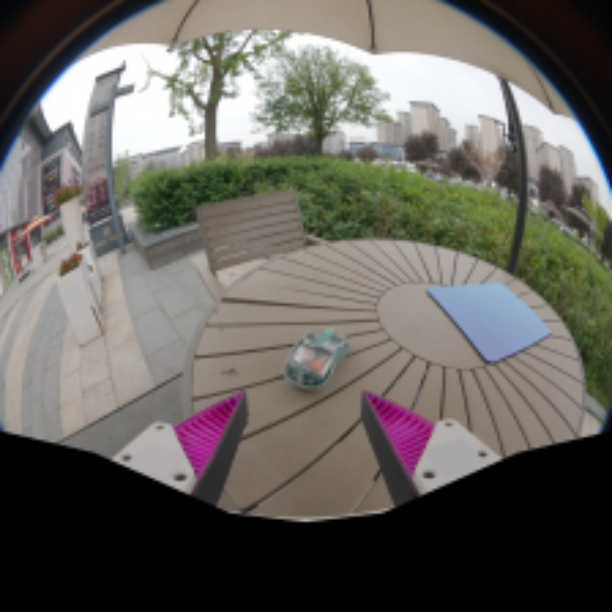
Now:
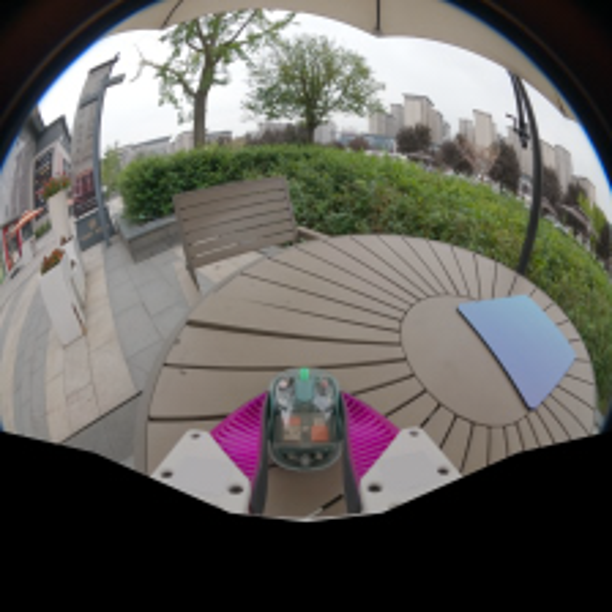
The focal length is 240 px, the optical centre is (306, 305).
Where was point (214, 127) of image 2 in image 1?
[223, 137]
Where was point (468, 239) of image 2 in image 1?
[466, 243]
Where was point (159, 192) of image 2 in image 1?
[174, 203]
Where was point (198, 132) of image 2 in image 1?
[209, 144]
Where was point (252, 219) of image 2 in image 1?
[266, 229]
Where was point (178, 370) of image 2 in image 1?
[218, 328]
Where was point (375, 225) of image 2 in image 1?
[381, 233]
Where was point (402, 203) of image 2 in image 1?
[406, 212]
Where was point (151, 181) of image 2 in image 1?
[166, 192]
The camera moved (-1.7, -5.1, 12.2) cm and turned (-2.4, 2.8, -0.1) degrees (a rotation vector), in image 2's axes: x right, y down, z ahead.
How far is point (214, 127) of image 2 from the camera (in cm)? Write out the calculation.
Same point in image 1: (223, 137)
Lens distortion: too large to triangulate
Depth ≈ 376.0 cm
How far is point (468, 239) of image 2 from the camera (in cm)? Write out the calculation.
Same point in image 1: (466, 243)
Lens distortion: too large to triangulate
Depth ≈ 129.6 cm
